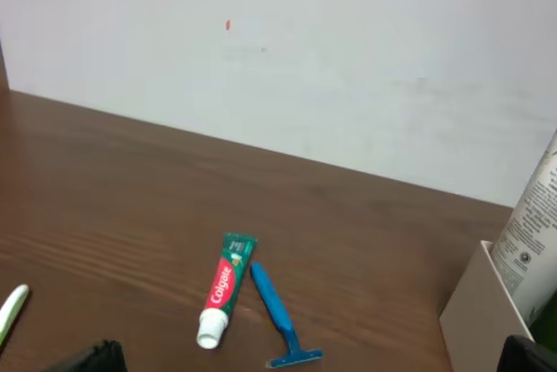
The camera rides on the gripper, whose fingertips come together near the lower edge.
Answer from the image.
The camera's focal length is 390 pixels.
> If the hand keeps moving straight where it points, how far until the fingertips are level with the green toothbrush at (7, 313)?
Around 0.146 m to go.
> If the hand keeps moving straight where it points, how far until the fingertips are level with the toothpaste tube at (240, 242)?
Around 0.267 m to go.
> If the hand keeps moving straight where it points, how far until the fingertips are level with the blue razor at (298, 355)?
Around 0.148 m to go.
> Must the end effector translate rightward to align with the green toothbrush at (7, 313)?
no
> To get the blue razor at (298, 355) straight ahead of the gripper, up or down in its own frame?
To aim directly at the blue razor at (298, 355), the end effector must shift, in its own frame, down.
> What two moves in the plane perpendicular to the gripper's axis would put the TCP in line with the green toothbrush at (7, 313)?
It's 0.208 m to the left and 0.108 m down in the gripper's frame.
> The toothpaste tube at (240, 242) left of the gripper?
yes
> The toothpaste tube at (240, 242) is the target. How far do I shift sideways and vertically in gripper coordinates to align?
Aligning the claw with the toothpaste tube at (240, 242) in the gripper frame takes 0.063 m to the left and 0.119 m down.
